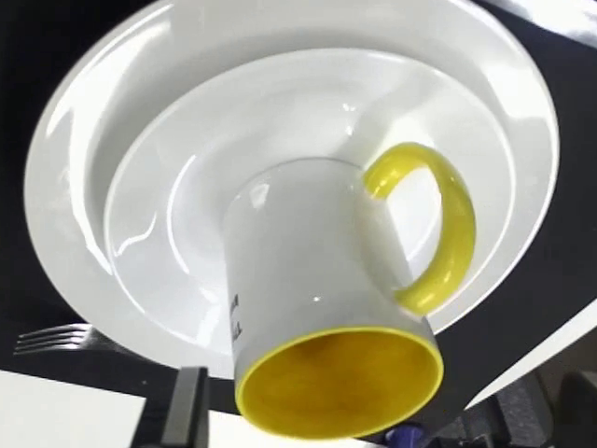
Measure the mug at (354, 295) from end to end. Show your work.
Actual span ≈ 12.1 cm
Edges: (344, 162), (365, 434)
Apparent span = √((365 - 344)² + (434 - 162)²) = 273 px
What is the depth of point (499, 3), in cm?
24.6
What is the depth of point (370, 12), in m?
0.22
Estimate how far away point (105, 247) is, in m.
0.29
